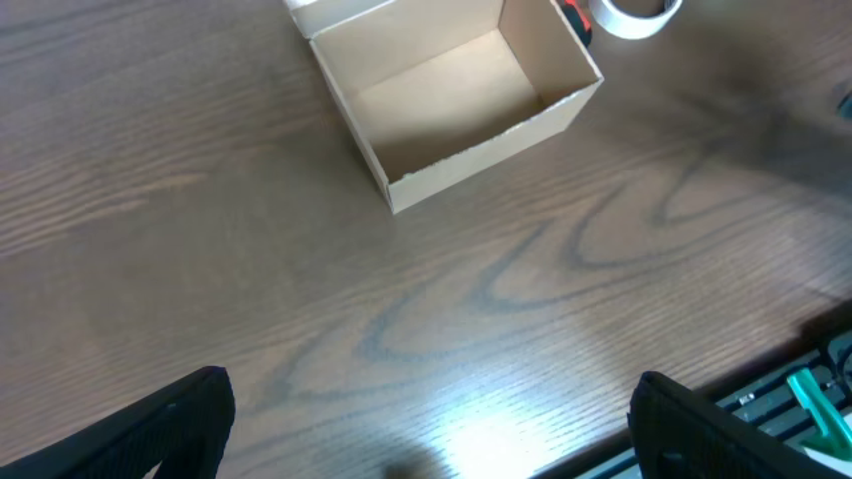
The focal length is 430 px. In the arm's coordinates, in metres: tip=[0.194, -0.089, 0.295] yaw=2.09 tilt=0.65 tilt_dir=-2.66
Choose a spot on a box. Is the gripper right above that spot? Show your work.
Box: at (462, 77)
Spot straight below the gripper: (417, 339)
Gap right in the picture ≈ 0.041 m
Gap up in the picture ≈ 0.261 m
Picture right, in the arm's axes = (cos(yaw), sin(yaw)) = (cos(2.09), sin(2.09)) = (-0.496, 0.868)
Picture up, in the arm's axes = (-sin(yaw), cos(yaw)) = (-0.868, -0.496)
Move = gap right * picture right + gap up * picture up = 0.041 * (-0.496, 0.868) + 0.261 * (-0.868, -0.496) = (-0.247, -0.094) m
New position = tip + move = (0.194, -0.089) + (-0.247, -0.094) = (-0.053, -0.183) m
Distance to move = sqrt((-0.247)^2 + (-0.094)^2) = 0.264 m
Lined up (within 0.02 m)? 0.264 >= 0.02, so no
